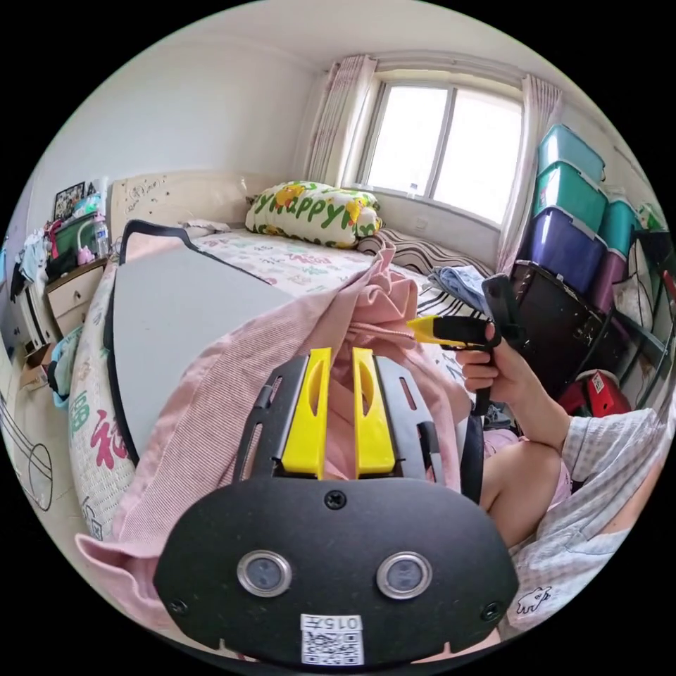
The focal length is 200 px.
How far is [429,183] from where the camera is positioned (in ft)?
4.612

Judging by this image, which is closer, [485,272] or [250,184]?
[485,272]

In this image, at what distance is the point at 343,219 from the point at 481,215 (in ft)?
4.210

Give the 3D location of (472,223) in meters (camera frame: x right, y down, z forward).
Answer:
(1.100, -1.008, 1.245)

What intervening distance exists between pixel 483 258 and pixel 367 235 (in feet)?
3.235

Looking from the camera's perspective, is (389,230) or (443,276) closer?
(443,276)

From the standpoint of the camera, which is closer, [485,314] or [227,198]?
[485,314]

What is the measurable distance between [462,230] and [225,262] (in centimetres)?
175.7

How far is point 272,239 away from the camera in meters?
1.379

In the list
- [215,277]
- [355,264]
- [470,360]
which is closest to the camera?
[470,360]

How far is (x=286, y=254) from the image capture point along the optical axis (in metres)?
1.009

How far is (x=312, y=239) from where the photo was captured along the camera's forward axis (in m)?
1.446

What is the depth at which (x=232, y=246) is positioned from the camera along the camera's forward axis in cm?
105.9

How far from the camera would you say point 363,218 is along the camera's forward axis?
1.324 m

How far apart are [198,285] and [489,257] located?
190.3cm

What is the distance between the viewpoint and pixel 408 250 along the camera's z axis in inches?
53.00

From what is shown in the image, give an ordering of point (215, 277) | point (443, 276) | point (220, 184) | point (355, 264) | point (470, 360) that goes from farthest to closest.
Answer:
point (220, 184), point (355, 264), point (443, 276), point (215, 277), point (470, 360)

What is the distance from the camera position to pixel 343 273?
86.7 cm

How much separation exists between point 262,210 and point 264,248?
0.677 meters

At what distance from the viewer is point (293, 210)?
4.432 feet

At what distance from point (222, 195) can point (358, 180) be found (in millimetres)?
1489

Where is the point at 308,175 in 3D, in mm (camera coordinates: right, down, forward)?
(-369, -1902, 1725)

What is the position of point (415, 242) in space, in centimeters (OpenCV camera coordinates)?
(58.5, -79.7, 136.6)
